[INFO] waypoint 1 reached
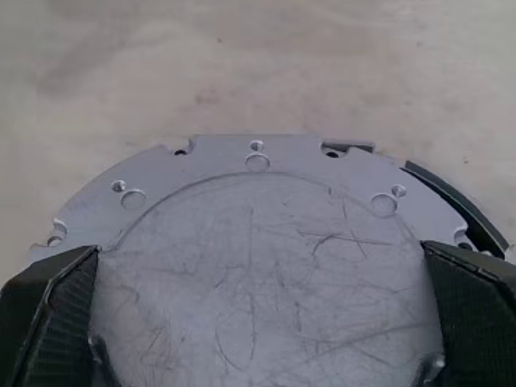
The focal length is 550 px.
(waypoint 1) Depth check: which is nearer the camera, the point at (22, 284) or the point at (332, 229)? point at (22, 284)
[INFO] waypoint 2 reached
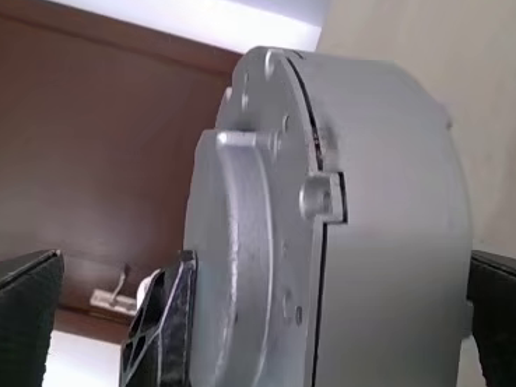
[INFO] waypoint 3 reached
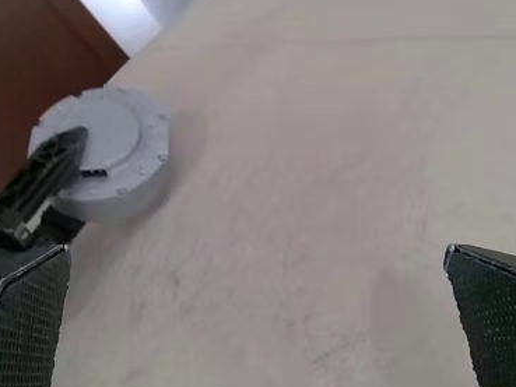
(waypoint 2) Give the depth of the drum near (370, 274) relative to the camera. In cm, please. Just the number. 8.1
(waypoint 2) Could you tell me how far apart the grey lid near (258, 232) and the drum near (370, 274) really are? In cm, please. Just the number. 2.3
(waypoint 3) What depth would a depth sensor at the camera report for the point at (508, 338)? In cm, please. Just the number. 8.4
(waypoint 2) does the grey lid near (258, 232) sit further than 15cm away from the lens no
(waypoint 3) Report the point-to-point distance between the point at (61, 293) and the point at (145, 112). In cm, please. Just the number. 26.2
